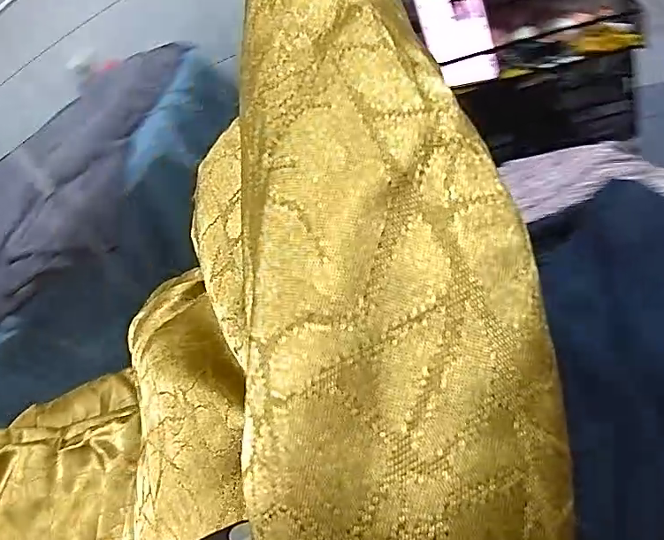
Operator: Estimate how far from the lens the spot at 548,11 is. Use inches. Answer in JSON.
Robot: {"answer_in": 25.7}
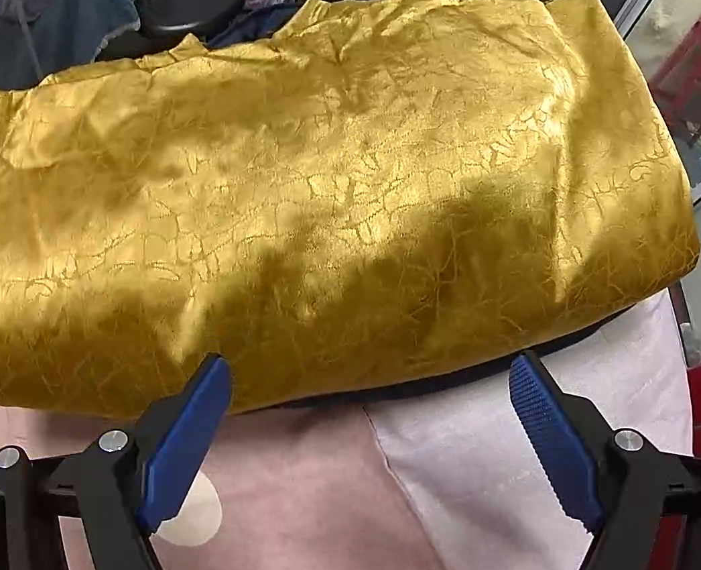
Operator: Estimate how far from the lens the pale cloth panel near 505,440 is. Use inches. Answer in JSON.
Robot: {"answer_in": 10.5}
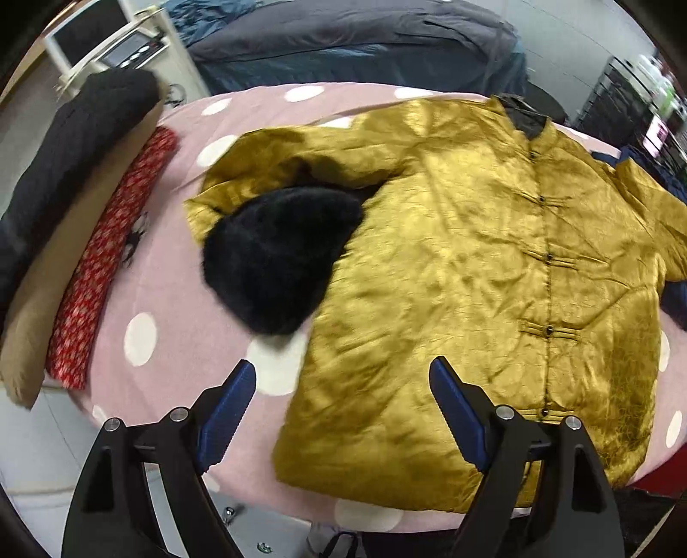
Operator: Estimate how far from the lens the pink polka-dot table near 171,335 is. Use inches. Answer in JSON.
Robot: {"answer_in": 10.1}
